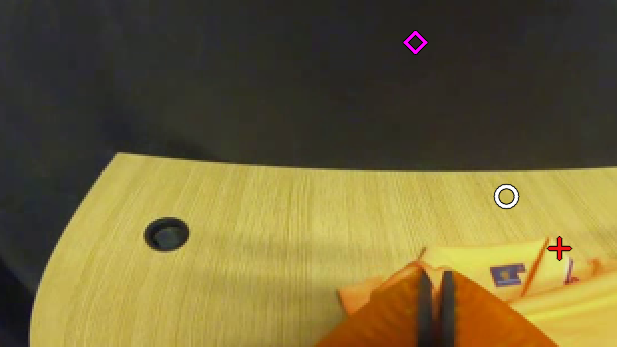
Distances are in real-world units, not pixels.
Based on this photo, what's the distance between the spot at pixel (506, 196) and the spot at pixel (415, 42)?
26.4 centimeters
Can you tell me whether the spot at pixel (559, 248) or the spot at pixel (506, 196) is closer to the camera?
the spot at pixel (559, 248)
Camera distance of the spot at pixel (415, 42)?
33.3 centimeters
